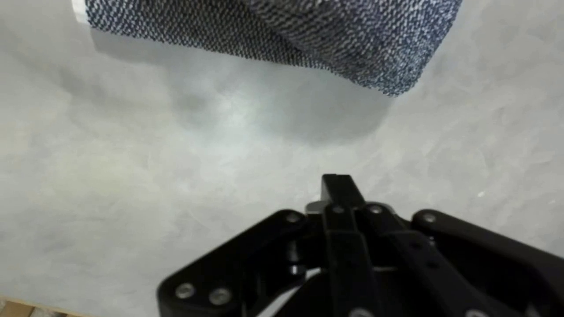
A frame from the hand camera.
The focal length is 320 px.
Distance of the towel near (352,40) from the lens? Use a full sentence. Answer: From the viewpoint of this photo, the towel near (352,40) is 0.171 m away.
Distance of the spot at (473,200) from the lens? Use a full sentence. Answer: From the viewpoint of this photo, the spot at (473,200) is 0.384 m away.
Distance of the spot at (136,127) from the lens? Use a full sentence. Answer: From the viewpoint of this photo, the spot at (136,127) is 0.253 m away.
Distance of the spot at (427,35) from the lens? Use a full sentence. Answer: From the viewpoint of this photo, the spot at (427,35) is 0.191 m away.
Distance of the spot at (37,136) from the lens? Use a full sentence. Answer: From the viewpoint of this photo, the spot at (37,136) is 0.242 m away.
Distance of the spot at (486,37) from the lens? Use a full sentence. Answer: From the viewpoint of this photo, the spot at (486,37) is 0.275 m away.
